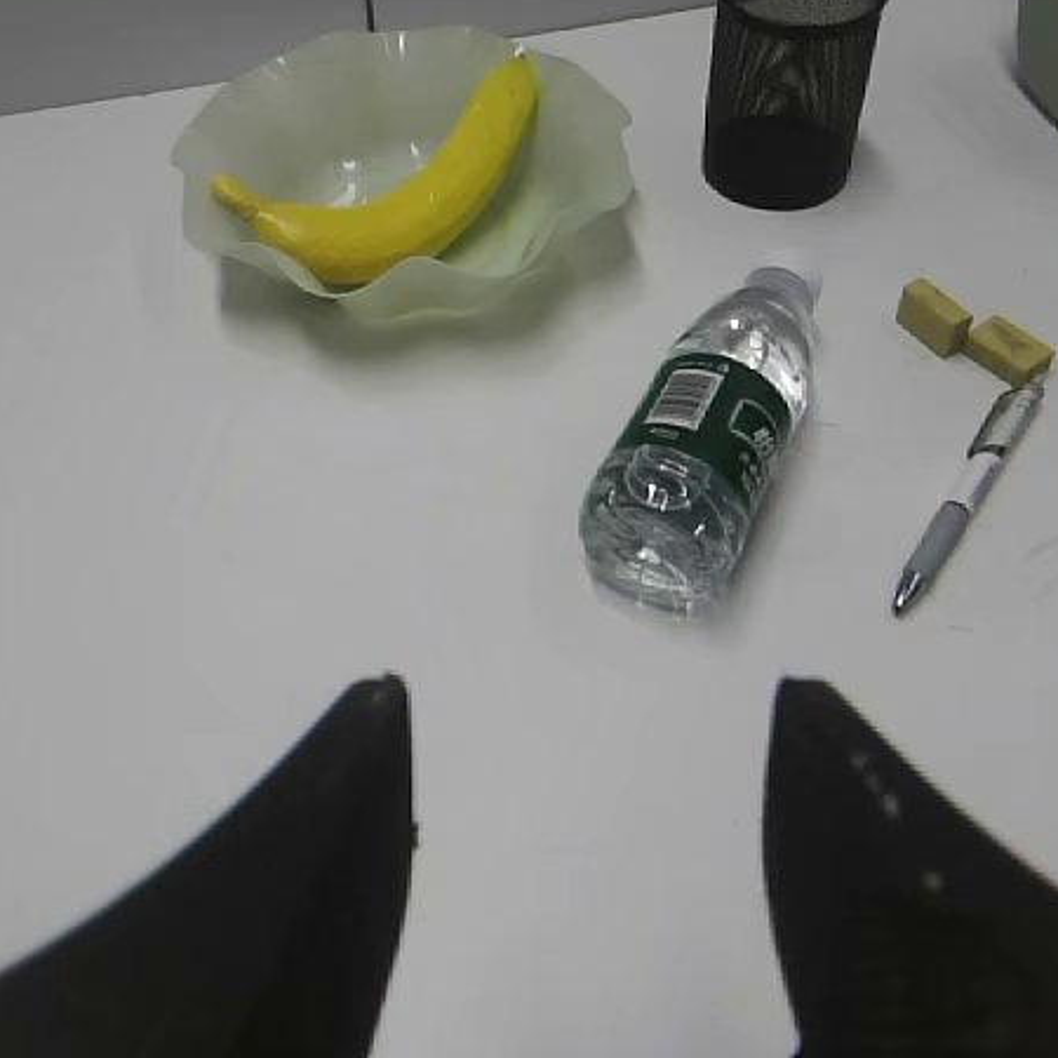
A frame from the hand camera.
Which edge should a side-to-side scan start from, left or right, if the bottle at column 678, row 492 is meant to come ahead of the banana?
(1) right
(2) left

1

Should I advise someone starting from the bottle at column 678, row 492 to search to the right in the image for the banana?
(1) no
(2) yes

1

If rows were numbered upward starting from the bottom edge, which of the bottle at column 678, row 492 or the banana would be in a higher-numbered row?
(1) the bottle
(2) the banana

2

